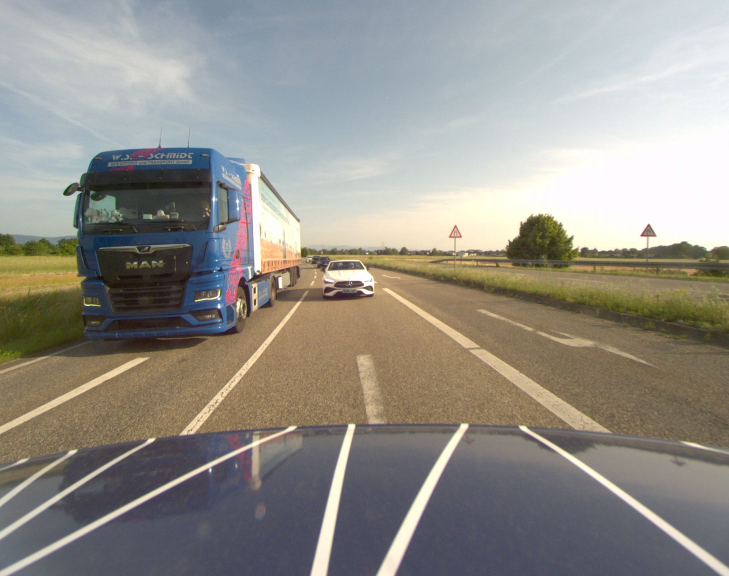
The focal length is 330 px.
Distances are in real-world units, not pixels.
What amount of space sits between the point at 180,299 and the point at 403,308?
256 inches

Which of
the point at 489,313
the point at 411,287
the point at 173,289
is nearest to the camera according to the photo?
the point at 173,289

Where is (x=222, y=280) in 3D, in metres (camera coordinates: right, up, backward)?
(-2.61, 0.14, -5.99)

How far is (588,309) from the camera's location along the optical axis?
830 cm

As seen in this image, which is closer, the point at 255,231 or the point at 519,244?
the point at 255,231

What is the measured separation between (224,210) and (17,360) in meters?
4.38

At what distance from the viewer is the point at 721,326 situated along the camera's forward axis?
5.71 metres

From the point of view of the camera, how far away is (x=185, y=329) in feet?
18.1

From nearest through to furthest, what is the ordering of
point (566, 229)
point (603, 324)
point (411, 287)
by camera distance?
point (603, 324) < point (411, 287) < point (566, 229)

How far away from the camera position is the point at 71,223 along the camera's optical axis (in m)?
5.58

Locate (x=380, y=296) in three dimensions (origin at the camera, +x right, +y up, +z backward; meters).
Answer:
(0.61, -0.32, -13.38)

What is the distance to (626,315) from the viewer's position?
24.4 feet

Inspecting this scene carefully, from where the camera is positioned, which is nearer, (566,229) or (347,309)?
(347,309)

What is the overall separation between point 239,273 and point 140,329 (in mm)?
2245

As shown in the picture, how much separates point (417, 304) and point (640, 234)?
16.2 m

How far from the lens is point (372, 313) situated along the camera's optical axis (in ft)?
31.9

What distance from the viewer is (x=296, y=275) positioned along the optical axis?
1875cm

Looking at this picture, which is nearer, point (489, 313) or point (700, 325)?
point (700, 325)

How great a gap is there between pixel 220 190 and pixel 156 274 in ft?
6.25

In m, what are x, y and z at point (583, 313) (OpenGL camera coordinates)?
(5.17, -0.58, -8.20)

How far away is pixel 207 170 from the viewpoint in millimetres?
5703

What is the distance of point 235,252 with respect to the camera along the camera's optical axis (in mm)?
6768

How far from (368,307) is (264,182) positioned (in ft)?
16.3
